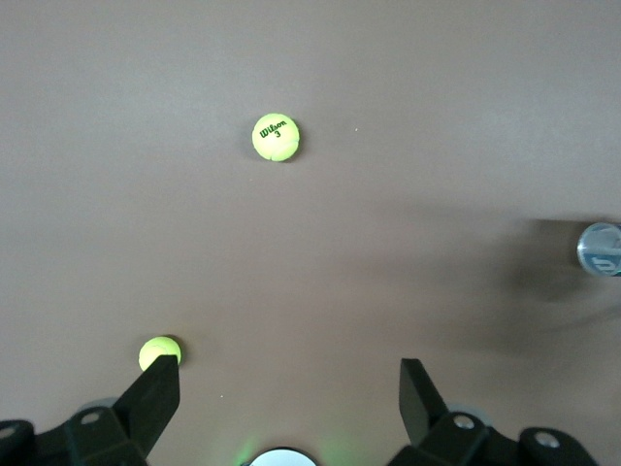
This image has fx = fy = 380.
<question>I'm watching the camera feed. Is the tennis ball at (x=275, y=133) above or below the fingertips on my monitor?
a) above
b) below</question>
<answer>a) above</answer>
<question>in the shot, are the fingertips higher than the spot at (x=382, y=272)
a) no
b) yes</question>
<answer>a) no</answer>
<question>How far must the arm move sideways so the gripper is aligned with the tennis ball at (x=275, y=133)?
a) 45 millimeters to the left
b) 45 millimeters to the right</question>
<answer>a) 45 millimeters to the left</answer>
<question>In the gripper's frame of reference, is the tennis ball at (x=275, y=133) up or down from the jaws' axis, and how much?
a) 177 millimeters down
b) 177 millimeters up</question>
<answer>b) 177 millimeters up</answer>
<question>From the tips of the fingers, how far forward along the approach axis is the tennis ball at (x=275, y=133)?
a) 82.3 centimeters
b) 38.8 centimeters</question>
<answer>b) 38.8 centimeters</answer>
